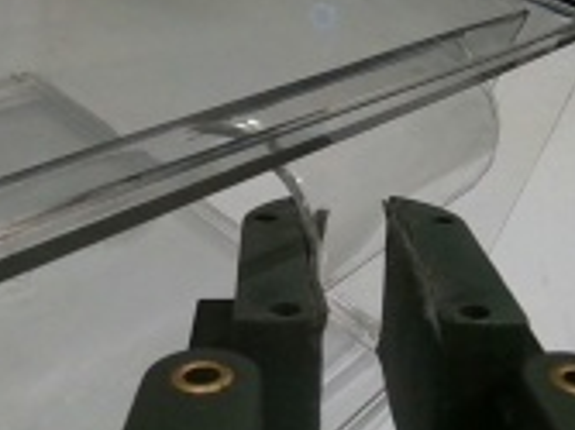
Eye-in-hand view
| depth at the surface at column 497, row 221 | 7.4in. |
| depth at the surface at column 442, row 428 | 3.0in. |
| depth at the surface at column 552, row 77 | 6.4in. |
